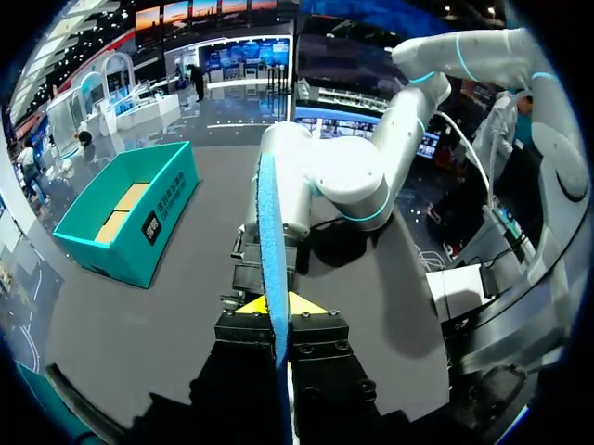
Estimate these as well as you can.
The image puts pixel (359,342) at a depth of 277 millimeters.
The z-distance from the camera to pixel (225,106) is 3778 millimeters.
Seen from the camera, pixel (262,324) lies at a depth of 81 millimeters.
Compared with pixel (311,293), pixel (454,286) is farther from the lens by 213 millimeters.
